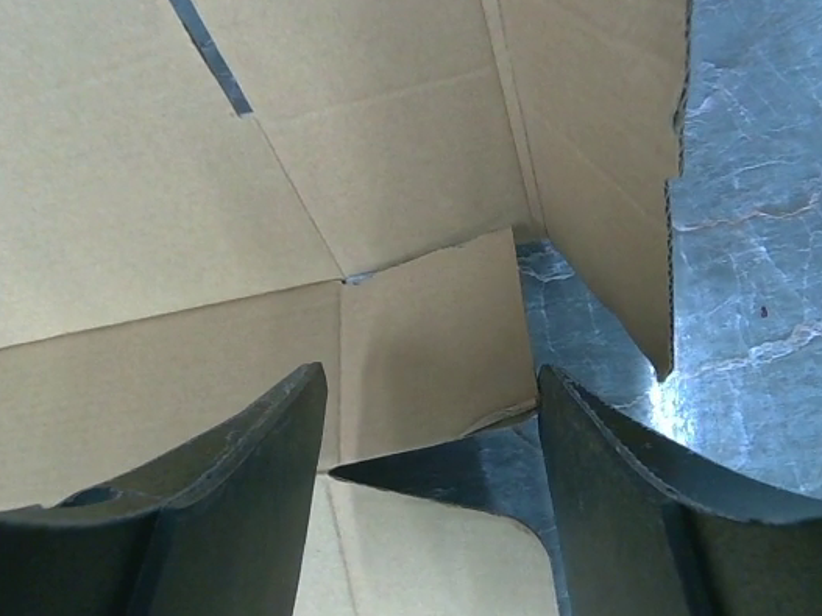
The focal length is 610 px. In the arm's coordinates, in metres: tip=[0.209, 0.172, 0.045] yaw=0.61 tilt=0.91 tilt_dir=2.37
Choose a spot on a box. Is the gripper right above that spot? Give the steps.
Box: pixel (411, 323)
Where the gripper would land: (447, 370)
Error right in the image ~ -0.012 m
Error up in the image ~ 0.014 m
Image right, in the arm's axes = (cos(yaw), sin(yaw)) = (cos(0.61), sin(0.61)) = (0.820, 0.573)
Image up, in the arm's axes = (-sin(yaw), cos(yaw)) = (-0.573, 0.820)
Move = error right * image right + error up * image up = -0.012 * (0.820, 0.573) + 0.014 * (-0.573, 0.820) = (-0.018, 0.005) m
Goal = tip + move = (0.209, 0.172) + (-0.018, 0.005) = (0.191, 0.177) m
Length of the move = sqrt((-0.018)**2 + 0.005**2) = 0.019 m
Lined up (within 0.02 m)? 0.019 < 0.02, so yes
